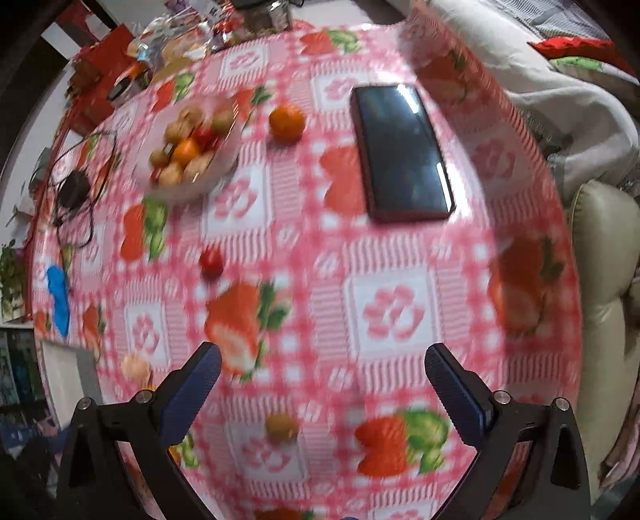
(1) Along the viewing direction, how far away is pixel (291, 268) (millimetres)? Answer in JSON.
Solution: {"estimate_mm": 208}
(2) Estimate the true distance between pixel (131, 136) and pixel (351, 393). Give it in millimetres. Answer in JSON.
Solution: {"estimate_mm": 476}
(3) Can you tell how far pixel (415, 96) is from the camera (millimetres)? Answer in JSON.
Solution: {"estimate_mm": 206}
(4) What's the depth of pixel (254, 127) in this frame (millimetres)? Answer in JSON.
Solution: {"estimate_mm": 234}
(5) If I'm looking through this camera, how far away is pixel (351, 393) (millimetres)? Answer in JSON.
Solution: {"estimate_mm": 190}
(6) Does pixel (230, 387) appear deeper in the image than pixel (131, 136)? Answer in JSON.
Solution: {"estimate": false}
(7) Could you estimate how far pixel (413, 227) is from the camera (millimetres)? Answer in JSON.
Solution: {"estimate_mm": 201}
